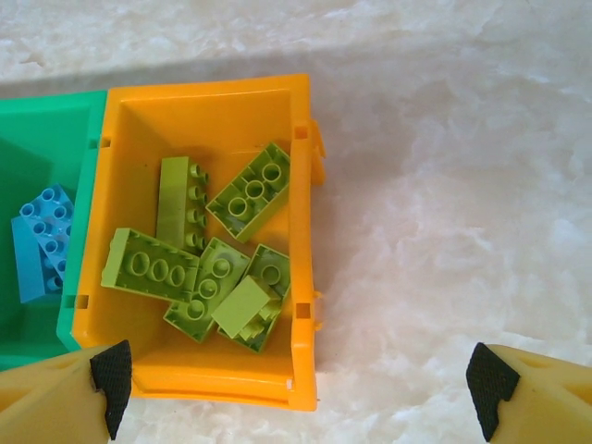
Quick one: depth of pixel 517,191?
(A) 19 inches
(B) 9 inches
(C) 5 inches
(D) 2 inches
B
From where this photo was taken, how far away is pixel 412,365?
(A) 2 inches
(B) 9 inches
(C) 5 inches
B
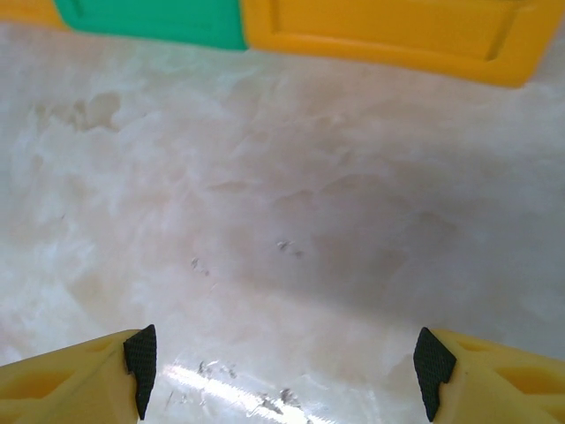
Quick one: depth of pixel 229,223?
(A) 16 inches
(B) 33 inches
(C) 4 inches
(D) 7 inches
D
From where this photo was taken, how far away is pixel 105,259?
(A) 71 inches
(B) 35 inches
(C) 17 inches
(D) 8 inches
D
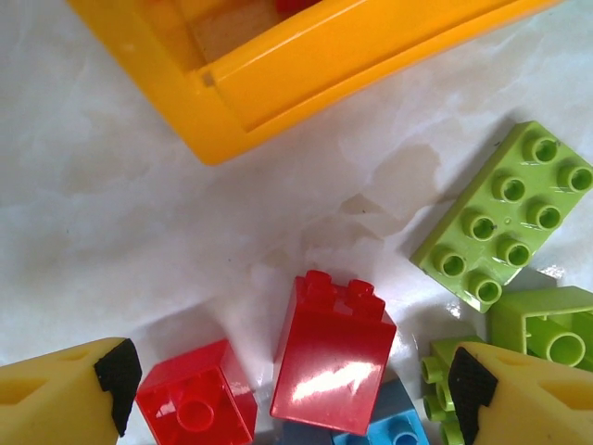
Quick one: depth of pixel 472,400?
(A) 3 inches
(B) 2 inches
A
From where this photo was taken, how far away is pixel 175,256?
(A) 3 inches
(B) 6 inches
B
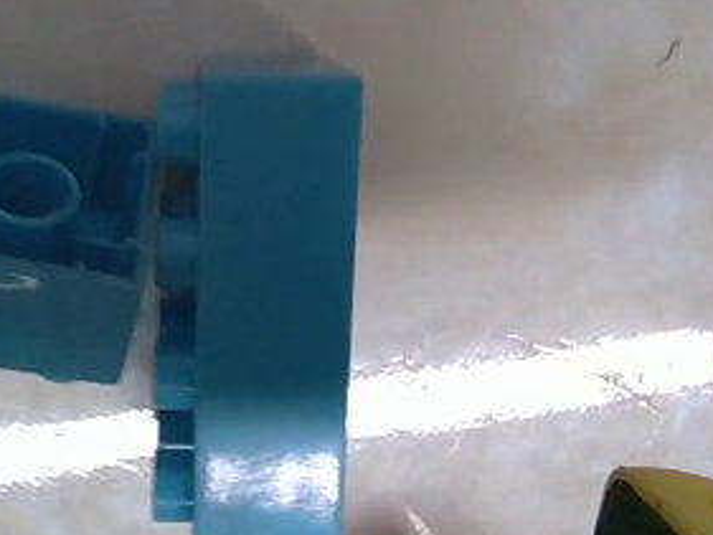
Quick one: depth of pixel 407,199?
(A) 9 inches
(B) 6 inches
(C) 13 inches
B
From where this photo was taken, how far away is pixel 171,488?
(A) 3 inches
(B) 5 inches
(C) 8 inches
B
